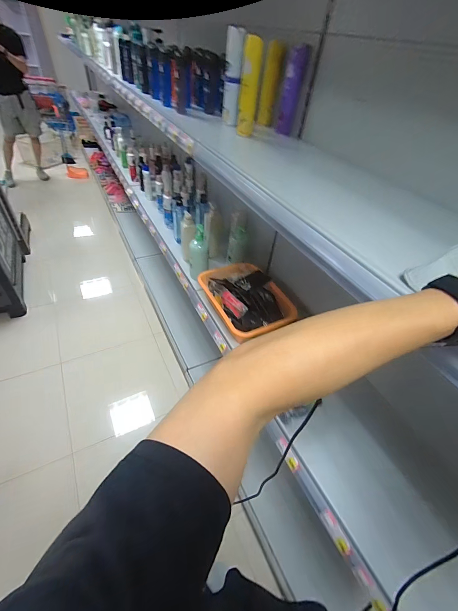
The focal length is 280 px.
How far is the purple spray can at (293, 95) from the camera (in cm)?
96.6
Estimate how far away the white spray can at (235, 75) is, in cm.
94.6
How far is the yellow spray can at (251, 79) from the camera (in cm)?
87.3
